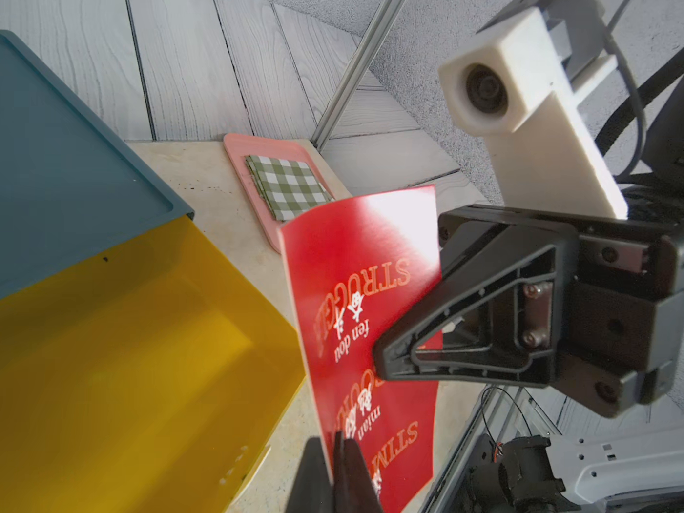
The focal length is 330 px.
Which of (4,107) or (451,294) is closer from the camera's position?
(451,294)

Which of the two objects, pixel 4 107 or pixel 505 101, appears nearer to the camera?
pixel 505 101

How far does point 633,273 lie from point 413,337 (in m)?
0.080

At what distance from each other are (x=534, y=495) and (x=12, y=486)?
54.1 cm

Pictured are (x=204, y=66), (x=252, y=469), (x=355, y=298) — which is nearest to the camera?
(x=355, y=298)

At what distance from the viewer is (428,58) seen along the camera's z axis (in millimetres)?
728

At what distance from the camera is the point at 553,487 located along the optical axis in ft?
1.408

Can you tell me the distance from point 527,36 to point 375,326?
3.91 inches

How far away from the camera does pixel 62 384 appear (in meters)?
0.199

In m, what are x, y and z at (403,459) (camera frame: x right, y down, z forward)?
(0.025, 0.080, 0.138)

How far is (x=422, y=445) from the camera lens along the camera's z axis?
0.477 feet

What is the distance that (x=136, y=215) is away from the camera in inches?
8.72

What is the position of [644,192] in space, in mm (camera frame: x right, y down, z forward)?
(143, -29, 166)

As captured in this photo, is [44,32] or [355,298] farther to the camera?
[44,32]

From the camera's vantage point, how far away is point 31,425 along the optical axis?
18.1cm

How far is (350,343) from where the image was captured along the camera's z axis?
10.9 cm

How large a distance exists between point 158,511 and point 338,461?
7.42 inches

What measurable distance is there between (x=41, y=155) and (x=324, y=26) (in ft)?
2.078

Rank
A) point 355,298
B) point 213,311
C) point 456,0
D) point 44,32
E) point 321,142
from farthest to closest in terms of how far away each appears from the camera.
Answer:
point 321,142
point 456,0
point 44,32
point 213,311
point 355,298

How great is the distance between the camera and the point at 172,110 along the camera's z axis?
1.913 feet

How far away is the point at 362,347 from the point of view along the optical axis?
116 millimetres

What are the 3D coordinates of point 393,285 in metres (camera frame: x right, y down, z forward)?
(0.018, 0.010, 0.119)

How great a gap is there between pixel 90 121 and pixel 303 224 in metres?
0.254
